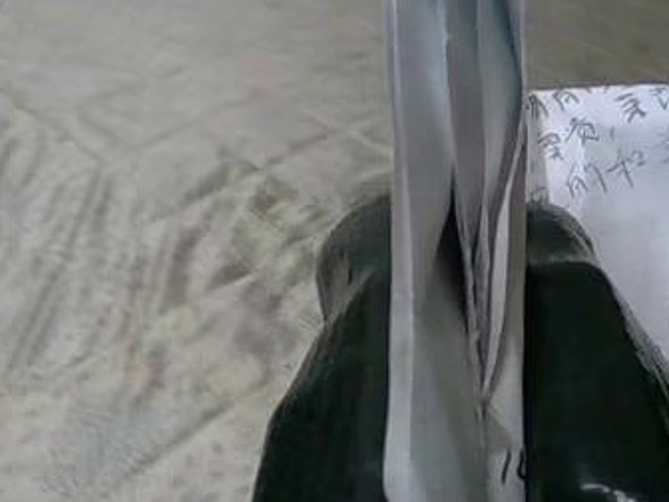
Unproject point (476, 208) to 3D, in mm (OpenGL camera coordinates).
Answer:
(12, 4, -66)

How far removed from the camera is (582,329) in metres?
0.064

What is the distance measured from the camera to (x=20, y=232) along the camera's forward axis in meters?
0.651

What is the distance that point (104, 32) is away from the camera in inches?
35.60

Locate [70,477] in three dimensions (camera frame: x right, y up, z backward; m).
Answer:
(-0.152, -0.130, -0.489)

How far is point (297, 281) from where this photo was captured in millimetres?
619

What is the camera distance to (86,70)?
84.4 centimetres

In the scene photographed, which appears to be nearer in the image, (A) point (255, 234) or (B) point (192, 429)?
(B) point (192, 429)

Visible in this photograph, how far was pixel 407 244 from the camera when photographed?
0.064 m

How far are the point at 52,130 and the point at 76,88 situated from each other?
7.7cm

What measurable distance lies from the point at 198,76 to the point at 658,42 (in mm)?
569

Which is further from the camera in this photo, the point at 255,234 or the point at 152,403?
the point at 255,234

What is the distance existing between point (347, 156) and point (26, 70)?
0.352m

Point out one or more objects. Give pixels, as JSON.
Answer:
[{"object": "folded paper", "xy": [456, 126]}]

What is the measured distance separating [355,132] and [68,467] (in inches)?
16.20

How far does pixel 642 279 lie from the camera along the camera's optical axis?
4.81 inches

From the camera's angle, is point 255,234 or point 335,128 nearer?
point 255,234

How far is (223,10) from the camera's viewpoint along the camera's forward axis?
3.157ft
